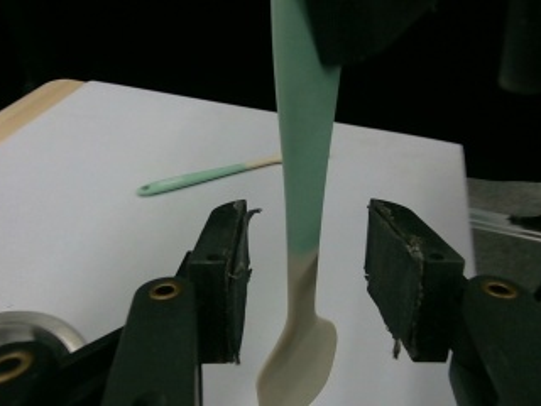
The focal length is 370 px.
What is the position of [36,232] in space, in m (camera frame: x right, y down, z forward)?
(-0.207, 0.026, 0.327)

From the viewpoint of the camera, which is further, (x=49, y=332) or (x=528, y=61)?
(x=49, y=332)

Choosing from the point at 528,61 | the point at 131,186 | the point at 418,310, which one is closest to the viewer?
the point at 418,310

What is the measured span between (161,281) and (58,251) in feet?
0.948

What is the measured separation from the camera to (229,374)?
0.244 m

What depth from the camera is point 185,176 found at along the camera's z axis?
14.86 inches

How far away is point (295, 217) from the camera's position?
0.274 feet

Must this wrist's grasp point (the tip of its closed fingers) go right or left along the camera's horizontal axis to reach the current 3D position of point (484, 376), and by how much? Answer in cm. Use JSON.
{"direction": "right", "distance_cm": 2.2}

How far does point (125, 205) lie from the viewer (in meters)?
0.356

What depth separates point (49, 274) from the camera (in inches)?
11.64

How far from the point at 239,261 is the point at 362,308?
22.6 cm

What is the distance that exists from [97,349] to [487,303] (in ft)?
0.231

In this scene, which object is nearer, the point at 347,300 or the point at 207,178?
the point at 347,300

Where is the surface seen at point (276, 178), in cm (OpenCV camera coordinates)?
(0.6, -2.6, 39.5)

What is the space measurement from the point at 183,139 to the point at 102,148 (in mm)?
91

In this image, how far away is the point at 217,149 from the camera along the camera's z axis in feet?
1.406

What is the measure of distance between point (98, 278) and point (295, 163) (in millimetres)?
270

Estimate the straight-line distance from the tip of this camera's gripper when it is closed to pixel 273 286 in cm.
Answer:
19.2

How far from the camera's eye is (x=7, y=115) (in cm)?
49.8

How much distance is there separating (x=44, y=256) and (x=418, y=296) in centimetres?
32.2

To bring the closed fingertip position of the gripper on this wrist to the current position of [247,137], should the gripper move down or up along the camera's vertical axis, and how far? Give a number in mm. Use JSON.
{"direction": "up", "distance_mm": 87}

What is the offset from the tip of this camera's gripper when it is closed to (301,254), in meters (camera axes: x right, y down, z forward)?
(-0.005, 0.005, -0.023)

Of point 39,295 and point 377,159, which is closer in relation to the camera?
point 39,295

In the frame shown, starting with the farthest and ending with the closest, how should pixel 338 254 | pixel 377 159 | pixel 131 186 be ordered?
pixel 377 159, pixel 131 186, pixel 338 254

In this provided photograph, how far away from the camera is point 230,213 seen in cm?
9.7

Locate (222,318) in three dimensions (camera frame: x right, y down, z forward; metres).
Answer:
(-0.010, 0.023, 0.075)

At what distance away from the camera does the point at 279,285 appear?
29.6 cm
